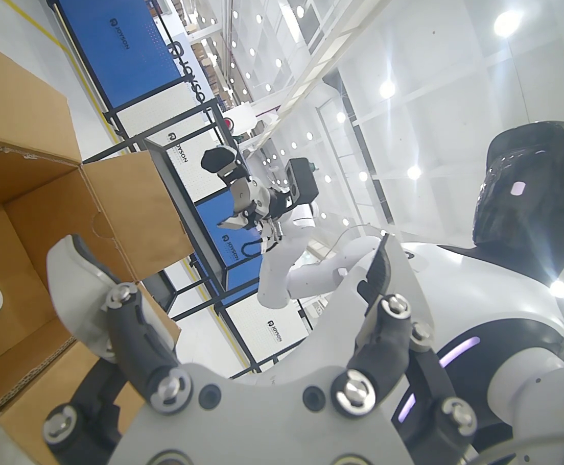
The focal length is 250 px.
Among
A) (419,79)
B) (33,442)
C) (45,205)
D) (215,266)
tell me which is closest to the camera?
(33,442)

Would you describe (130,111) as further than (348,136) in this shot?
No

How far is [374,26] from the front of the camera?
14.512 ft

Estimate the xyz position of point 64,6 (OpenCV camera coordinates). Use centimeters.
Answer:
(-243.4, -255.1, 221.6)

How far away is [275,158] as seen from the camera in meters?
7.365

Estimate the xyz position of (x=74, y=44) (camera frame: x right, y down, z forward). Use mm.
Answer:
(-2319, -2123, 2327)

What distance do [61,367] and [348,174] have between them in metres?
6.697

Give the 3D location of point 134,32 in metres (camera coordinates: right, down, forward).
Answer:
(-1.657, -2.256, 2.438)

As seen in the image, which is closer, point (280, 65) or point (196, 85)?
point (196, 85)

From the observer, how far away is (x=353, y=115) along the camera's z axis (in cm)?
570.8

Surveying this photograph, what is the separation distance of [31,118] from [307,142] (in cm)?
709.1

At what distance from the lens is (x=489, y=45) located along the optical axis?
3518 mm

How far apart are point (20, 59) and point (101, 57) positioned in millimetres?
1325

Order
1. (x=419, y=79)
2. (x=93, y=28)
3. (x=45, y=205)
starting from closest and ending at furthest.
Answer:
(x=45, y=205), (x=93, y=28), (x=419, y=79)

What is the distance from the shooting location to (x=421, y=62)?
163.03 inches

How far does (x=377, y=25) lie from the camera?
4.367 metres

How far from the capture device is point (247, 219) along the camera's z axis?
0.420 meters

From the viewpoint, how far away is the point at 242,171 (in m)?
0.404

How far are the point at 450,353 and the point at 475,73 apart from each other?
16.630ft

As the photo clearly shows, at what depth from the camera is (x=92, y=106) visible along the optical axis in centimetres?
228.6

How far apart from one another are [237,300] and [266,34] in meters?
6.330

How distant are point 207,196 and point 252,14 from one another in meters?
5.310

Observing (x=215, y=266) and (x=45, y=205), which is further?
(x=215, y=266)
